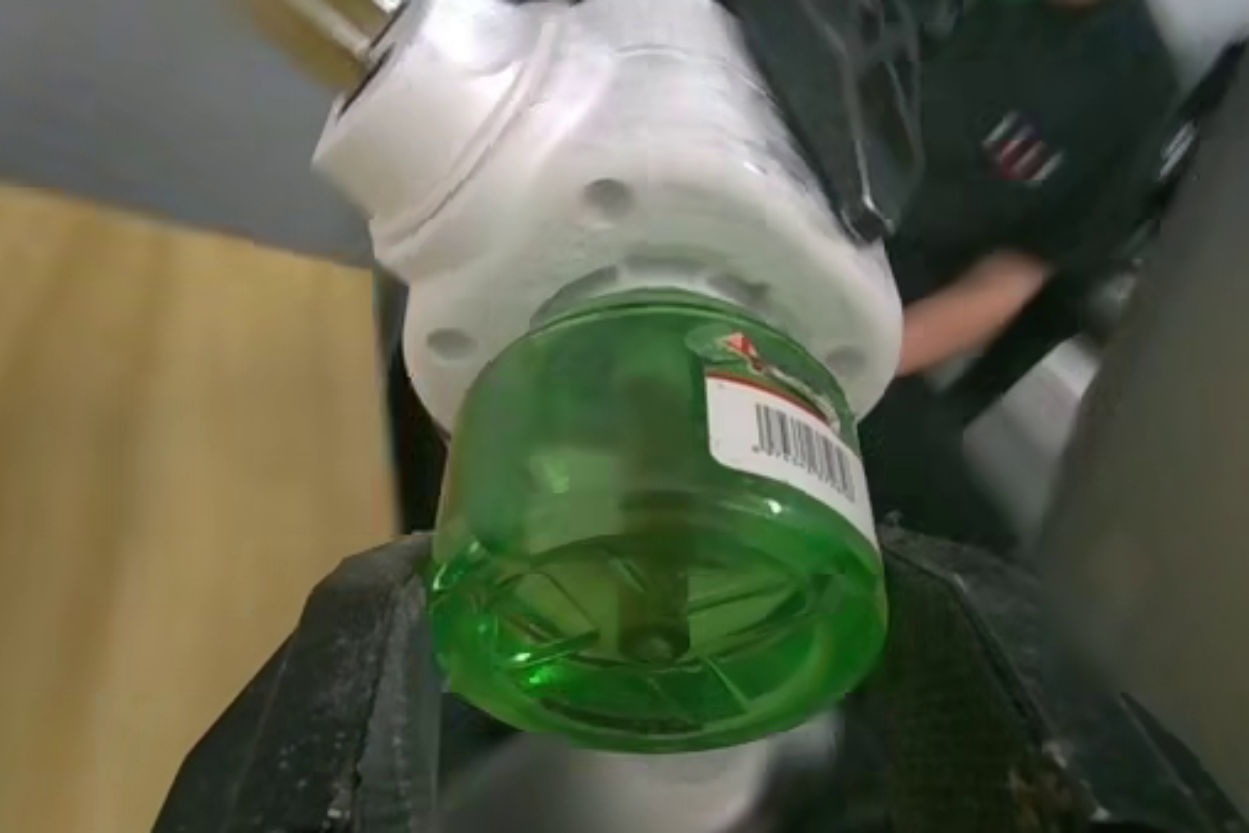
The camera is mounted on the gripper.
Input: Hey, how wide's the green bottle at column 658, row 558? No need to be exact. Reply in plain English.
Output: The green bottle at column 658, row 558 measures 38 millimeters across.
